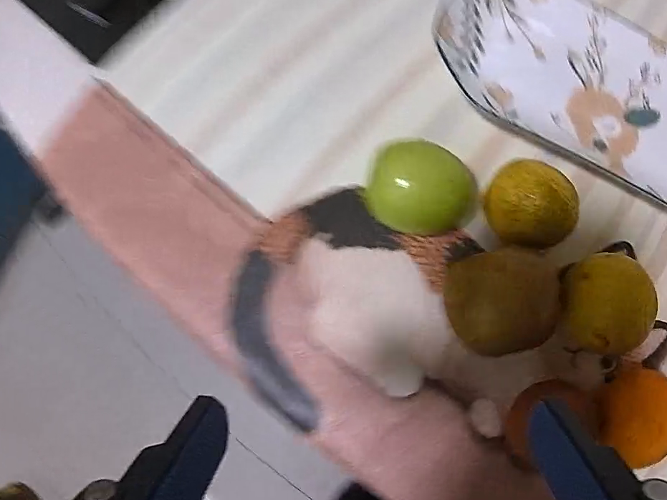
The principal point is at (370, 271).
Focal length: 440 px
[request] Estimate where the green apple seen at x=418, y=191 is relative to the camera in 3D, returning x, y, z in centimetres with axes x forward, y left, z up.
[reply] (25.2, -2.5, 5.0)
